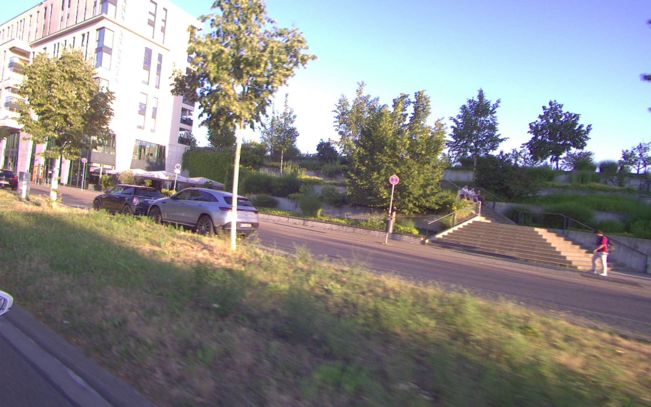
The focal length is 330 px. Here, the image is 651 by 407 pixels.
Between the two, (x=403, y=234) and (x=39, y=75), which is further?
(x=403, y=234)

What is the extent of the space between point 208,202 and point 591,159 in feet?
92.5

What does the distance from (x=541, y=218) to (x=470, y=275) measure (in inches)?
511

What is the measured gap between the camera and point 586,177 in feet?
77.7

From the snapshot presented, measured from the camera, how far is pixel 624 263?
16.9 metres

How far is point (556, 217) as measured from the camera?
753 inches

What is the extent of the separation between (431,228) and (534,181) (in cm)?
1051

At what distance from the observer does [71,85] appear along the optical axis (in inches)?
527

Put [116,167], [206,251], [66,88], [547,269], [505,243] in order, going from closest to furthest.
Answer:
[206,251] < [66,88] < [547,269] < [505,243] < [116,167]

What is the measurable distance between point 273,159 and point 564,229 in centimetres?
2700

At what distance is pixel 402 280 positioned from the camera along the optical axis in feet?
26.5

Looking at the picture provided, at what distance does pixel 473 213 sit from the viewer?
19403 mm

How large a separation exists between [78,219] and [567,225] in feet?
76.0

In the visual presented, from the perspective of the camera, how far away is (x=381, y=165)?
58.0 feet

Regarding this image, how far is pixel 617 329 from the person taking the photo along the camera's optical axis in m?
5.86

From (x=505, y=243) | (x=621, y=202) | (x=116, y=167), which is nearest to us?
(x=505, y=243)

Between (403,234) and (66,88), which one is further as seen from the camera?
(403,234)

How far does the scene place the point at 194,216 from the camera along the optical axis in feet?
37.5

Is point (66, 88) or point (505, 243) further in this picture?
point (505, 243)

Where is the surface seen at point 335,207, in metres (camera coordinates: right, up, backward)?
(0.56, 0.34, -23.37)

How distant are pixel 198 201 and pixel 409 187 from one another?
9519 mm

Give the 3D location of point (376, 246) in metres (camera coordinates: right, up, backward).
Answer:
(2.24, -1.47, -15.13)

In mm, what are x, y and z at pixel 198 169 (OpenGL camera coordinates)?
(-18050, 5850, -46899)
